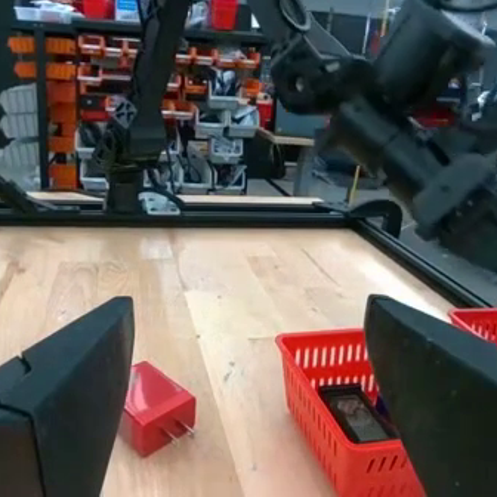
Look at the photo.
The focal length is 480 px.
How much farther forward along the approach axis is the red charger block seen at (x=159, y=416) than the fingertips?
149 mm
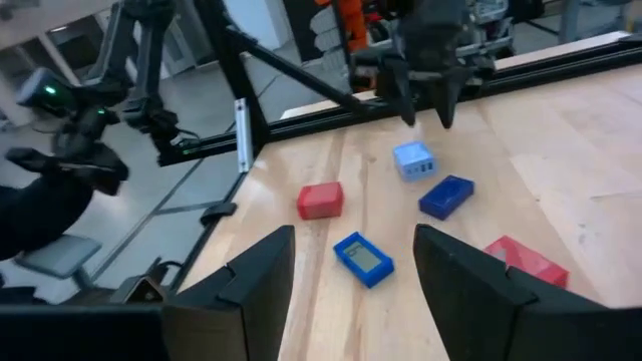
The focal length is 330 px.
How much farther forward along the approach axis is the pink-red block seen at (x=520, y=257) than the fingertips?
131 mm
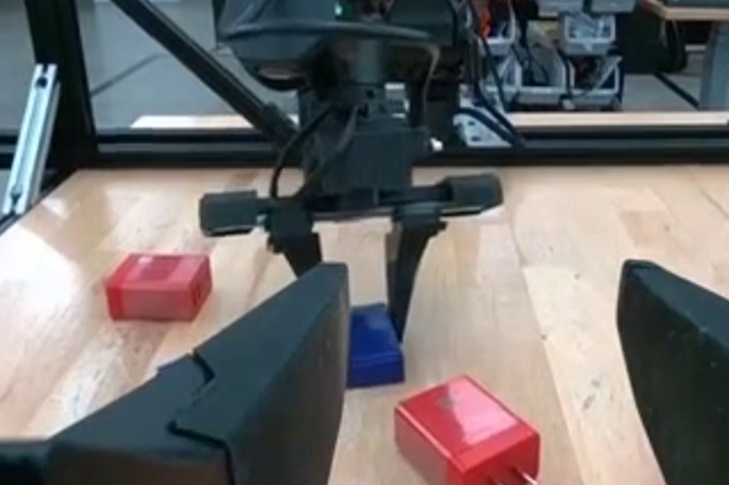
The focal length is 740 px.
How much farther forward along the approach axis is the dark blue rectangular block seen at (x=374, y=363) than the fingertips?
256 mm
